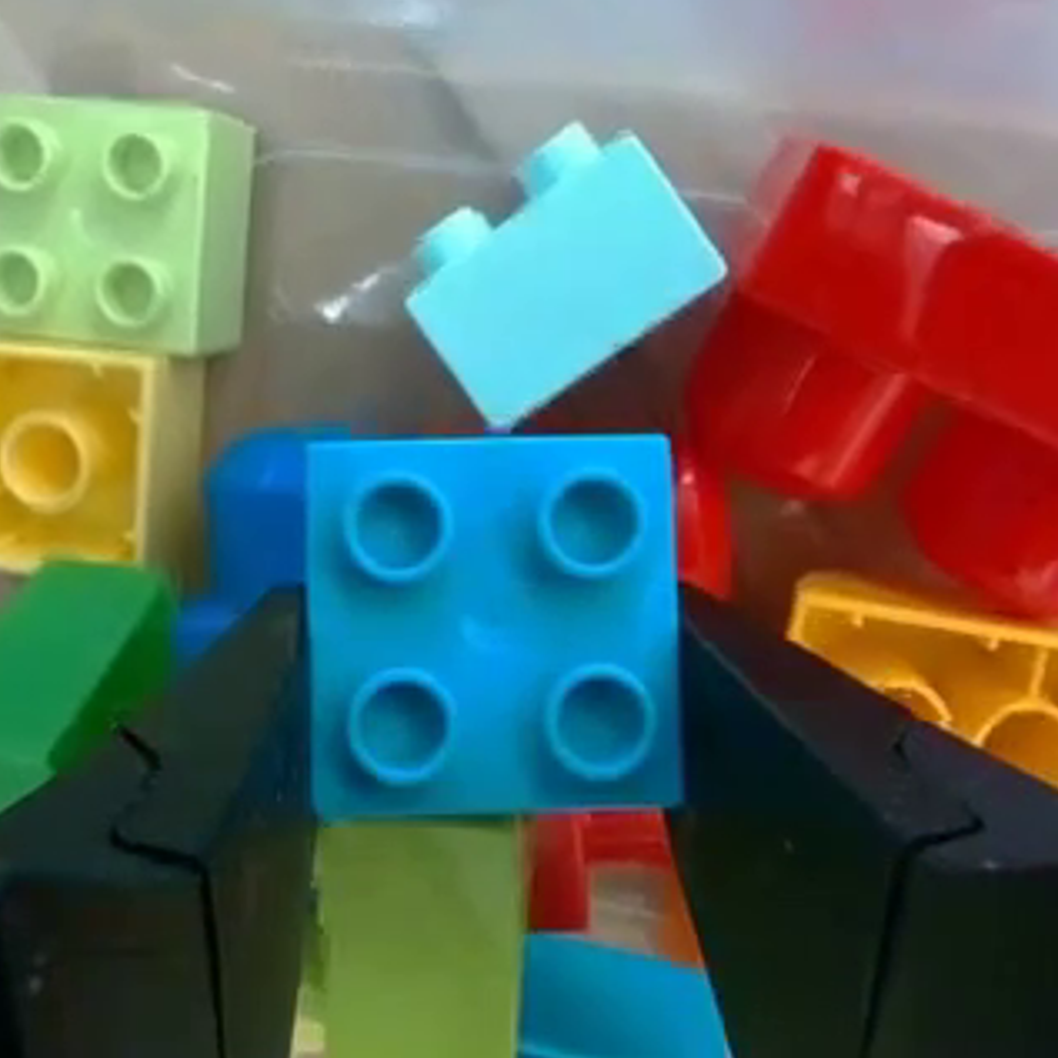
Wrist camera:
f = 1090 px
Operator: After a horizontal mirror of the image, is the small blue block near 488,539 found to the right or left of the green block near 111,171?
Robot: left
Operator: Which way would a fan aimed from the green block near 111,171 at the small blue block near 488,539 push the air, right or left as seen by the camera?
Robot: right
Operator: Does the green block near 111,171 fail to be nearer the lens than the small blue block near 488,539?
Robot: yes
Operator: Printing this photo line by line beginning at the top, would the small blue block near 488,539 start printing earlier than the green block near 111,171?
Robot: no
